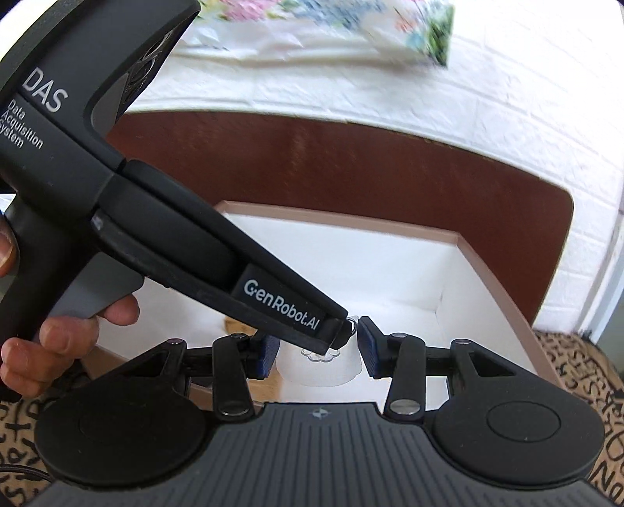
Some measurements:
<question>What's the depth to the point at (493,256)? No need to be exact.</question>
<answer>35 cm</answer>
<question>What's the depth to the floral bag seen at (332,27)? No need to be exact.</question>
<answer>27 cm</answer>
<question>What's the depth to the point at (381,426)? No need to be exact.</question>
<answer>5 cm</answer>
<question>What's the depth to the point at (377,311)? No need to be exact.</question>
<answer>37 cm</answer>
<question>What's the depth to the point at (467,284)? No need to be exact.</question>
<answer>29 cm</answer>
